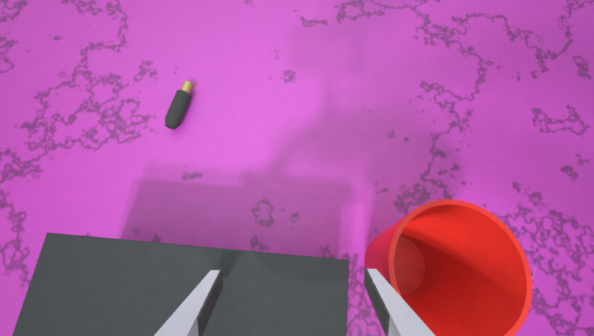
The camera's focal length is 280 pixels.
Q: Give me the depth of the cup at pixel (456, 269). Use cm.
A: 20.9 cm.
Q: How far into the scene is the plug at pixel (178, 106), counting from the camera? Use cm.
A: 27.6 cm.
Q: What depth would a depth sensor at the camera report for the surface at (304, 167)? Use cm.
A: 27.6 cm.
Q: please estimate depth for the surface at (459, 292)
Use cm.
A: 19.8 cm.
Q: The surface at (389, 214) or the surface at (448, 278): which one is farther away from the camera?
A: The surface at (389, 214).
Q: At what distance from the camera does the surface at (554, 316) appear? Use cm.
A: 24.2 cm.
